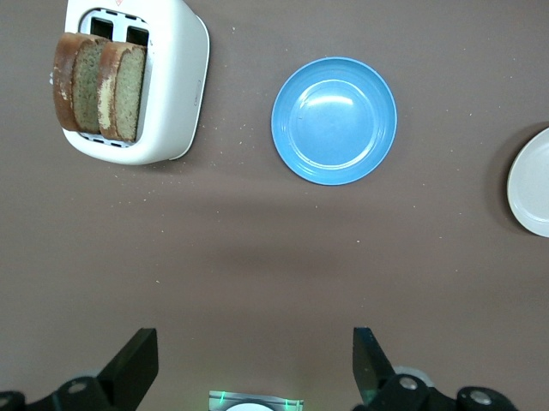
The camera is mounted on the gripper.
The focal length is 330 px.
**Would tapping the white toaster from the right move it closer to the middle of the image?**
No

**To centre the white toaster by extending the frame, which side should I extend, left or right?**
Left

